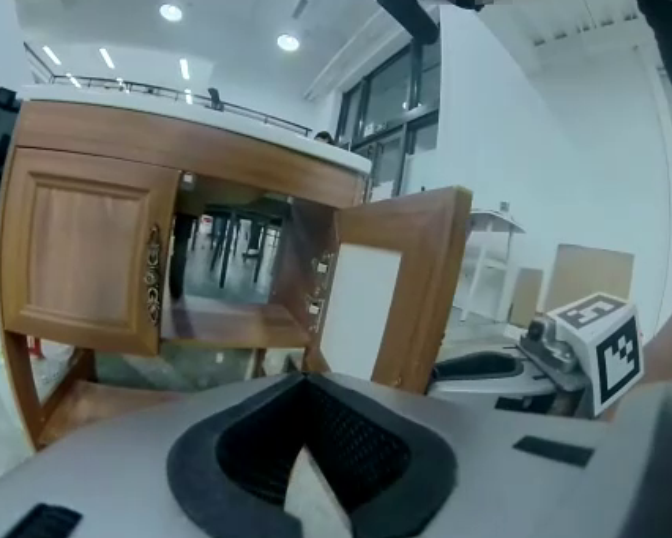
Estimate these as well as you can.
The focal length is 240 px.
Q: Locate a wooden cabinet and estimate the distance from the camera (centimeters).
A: (97,250), 23cm
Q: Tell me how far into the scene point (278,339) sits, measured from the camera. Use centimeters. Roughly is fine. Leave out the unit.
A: 42
